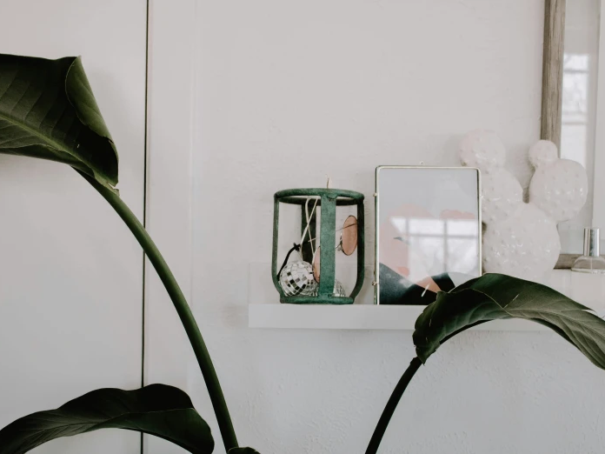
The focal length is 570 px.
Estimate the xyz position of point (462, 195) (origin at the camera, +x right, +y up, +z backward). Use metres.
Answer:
(0.26, 0.05, -0.94)

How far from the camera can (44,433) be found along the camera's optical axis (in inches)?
27.1

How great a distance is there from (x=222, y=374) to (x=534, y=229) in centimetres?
59

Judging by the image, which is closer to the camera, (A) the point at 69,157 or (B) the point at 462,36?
(A) the point at 69,157

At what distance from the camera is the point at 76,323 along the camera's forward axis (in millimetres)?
993

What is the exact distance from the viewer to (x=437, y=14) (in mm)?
1041

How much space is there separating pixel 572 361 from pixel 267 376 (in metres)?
0.55

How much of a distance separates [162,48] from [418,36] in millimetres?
462

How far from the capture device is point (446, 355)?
103cm

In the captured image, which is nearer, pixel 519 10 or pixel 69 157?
pixel 69 157

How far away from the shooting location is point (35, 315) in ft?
3.23

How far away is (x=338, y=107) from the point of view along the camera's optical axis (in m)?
1.03

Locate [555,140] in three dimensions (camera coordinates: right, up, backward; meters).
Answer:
(0.45, 0.15, -1.01)

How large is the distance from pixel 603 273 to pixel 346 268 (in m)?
0.43

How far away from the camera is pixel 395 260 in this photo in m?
0.93

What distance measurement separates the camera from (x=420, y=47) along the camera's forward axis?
1.04m

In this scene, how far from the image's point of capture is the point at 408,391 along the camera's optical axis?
102 cm

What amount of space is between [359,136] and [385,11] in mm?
235

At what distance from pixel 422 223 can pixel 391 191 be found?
0.07 m

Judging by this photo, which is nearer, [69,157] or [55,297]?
[69,157]

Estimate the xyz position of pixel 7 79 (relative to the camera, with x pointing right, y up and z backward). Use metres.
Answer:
(-0.42, 0.21, -0.80)
